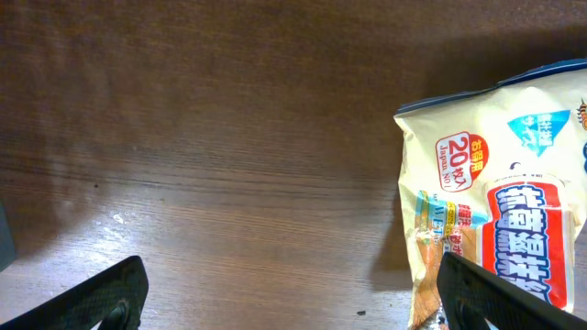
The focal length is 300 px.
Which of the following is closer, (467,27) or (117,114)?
(467,27)

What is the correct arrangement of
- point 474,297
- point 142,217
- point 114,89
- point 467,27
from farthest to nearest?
point 142,217 > point 114,89 > point 467,27 > point 474,297

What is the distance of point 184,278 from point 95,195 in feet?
0.339

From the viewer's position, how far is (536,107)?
172mm

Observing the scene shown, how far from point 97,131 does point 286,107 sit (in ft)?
0.464

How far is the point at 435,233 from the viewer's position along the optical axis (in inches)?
8.27

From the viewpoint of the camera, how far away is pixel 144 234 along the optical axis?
0.824ft

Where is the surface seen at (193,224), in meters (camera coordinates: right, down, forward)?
(-0.083, 0.048, 0.246)

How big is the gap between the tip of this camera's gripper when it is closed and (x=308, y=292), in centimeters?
19.3

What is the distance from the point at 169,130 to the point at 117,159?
0.050m

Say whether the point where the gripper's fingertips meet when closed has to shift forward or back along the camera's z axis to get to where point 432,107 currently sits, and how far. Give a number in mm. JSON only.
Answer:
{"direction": "forward", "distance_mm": 76}

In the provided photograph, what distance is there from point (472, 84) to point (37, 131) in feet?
1.029

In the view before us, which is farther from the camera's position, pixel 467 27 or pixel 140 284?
pixel 467 27

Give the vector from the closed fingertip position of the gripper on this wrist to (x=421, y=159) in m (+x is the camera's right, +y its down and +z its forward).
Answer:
(0.080, -0.037, 0.090)

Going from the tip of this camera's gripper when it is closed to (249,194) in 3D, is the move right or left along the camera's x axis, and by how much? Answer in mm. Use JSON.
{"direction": "left", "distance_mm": 34}

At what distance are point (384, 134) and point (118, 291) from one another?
183mm

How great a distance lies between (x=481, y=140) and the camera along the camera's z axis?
180 millimetres

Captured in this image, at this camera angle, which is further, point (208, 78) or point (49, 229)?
point (49, 229)

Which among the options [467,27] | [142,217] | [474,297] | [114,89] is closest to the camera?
[474,297]

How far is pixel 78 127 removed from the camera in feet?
0.714

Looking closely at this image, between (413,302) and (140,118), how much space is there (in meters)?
0.246

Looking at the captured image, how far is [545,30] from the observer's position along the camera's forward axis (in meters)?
0.184

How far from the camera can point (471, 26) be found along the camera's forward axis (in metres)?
0.185

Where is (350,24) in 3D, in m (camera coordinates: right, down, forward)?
(0.035, -0.089, 0.187)

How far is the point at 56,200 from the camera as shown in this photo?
241 mm

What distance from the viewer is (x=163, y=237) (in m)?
0.252

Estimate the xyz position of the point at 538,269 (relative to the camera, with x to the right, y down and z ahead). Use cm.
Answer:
(15.4, 6.5, 18.6)
